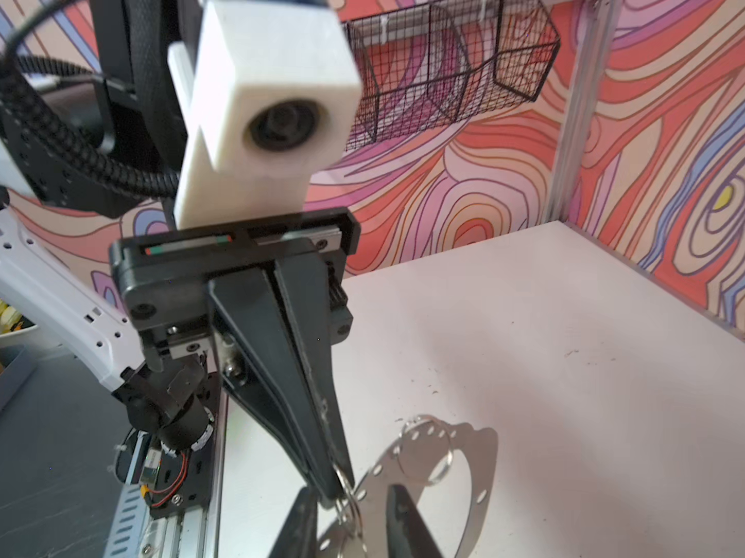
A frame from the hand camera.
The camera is 401 millimeters above the table.
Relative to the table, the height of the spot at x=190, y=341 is 297 millimeters.
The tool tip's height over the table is 303 millimeters.
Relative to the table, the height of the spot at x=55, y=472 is 0 millimeters.
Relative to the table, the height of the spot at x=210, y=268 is 341 millimeters.
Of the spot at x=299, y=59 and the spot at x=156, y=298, the spot at x=299, y=59 is higher.
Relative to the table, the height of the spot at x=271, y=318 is 325 millimeters.
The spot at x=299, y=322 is 322 millimeters above the table.
